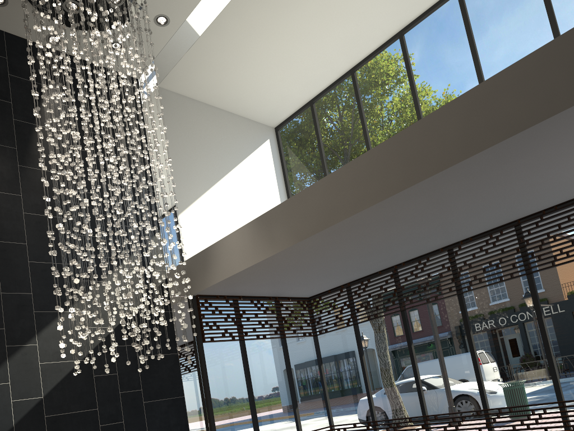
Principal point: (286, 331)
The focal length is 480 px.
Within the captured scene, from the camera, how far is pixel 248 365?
22.7 ft

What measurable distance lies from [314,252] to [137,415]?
9.21ft

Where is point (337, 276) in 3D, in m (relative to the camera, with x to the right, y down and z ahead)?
(0.72, -0.79, 6.90)

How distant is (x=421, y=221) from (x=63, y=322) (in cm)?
403

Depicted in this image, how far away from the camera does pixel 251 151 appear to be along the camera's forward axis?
804 cm

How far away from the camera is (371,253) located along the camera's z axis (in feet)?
19.7

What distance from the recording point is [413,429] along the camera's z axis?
6.71m

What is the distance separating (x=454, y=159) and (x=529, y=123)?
571 mm

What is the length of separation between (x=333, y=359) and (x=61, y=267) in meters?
4.21

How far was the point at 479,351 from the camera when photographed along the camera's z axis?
240 inches

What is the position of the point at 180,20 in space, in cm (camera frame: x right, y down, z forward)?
(-130, -378, 588)

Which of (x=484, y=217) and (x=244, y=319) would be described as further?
(x=244, y=319)

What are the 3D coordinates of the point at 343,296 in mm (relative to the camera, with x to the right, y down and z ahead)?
(896, -553, 7608)

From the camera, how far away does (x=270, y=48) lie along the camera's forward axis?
6.62m

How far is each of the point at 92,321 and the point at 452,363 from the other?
14.8ft

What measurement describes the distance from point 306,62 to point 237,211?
236 cm

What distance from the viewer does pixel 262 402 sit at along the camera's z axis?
702 centimetres

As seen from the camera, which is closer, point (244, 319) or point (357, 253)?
point (357, 253)

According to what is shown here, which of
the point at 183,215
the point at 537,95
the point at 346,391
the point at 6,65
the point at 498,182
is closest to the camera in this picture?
the point at 537,95

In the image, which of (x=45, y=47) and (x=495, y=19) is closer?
(x=45, y=47)

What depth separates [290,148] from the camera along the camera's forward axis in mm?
8351

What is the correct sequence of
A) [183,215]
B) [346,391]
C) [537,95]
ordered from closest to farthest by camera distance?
[537,95] → [183,215] → [346,391]

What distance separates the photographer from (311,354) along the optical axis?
796cm
